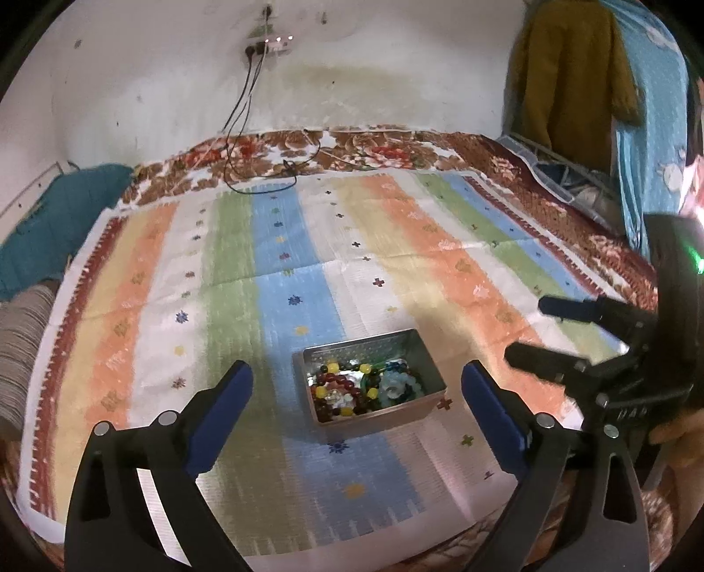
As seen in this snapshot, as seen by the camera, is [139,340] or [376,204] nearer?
[139,340]

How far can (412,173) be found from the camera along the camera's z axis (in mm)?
845

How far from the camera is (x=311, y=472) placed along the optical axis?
0.241m

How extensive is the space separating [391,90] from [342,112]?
234 mm

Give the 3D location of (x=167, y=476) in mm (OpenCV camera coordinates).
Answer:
(-50, 49, 45)

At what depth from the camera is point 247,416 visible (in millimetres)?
278

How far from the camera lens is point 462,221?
660 millimetres

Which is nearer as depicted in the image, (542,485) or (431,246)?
(542,485)

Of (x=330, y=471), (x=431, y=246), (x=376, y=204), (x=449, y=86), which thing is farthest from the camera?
(x=449, y=86)

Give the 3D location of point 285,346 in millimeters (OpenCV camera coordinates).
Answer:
(-99, 79, 362)

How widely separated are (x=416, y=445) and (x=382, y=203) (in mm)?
567

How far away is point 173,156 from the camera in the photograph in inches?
30.15

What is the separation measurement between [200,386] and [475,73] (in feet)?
4.895

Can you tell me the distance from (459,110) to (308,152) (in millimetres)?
771

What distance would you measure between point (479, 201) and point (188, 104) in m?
1.090

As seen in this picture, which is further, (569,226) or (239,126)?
(239,126)

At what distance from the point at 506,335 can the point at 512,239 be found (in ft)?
1.163

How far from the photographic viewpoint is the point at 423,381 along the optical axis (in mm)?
309

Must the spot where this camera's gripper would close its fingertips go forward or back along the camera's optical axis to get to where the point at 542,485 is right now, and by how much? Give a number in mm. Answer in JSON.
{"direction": "back", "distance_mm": 88}

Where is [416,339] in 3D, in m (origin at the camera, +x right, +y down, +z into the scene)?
(0.073, 0.060, 0.318)

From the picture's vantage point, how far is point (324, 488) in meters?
0.228

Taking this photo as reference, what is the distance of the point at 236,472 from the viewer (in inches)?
8.91

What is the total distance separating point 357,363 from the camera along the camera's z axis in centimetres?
33.9

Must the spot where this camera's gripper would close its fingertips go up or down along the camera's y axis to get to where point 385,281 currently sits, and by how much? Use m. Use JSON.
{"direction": "up", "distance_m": 0.050}

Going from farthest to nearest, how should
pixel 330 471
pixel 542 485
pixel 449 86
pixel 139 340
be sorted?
pixel 449 86 > pixel 139 340 > pixel 330 471 > pixel 542 485

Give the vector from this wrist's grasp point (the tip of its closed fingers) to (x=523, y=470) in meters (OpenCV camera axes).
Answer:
(0.049, 0.017, -0.076)

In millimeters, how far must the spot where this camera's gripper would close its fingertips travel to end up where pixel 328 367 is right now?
207
